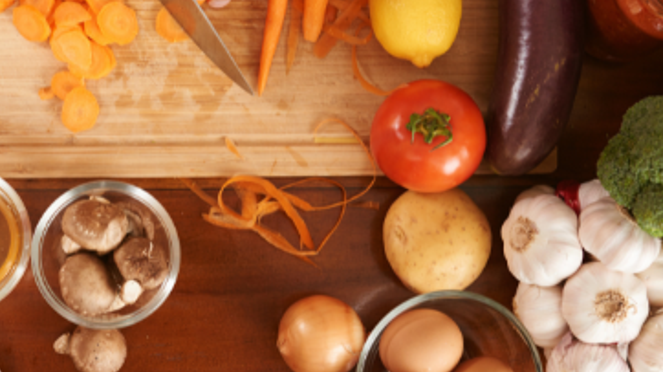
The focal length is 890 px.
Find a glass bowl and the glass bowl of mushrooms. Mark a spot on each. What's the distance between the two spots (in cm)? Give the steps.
Glass bowl: at (475, 343), depth ≈ 56.2 cm
Glass bowl of mushrooms: at (105, 255), depth ≈ 57.4 cm
Offset across the image ≈ 24.1 cm
Depth offset = 57.4 − 56.2 = 1.2 cm
Straight-line distance = √(offset across the image² + depth offset²) = √(24.1² + 1.2²) = 24.1 cm
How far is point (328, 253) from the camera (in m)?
0.60
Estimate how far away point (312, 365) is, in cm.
57.1
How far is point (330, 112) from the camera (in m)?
0.60
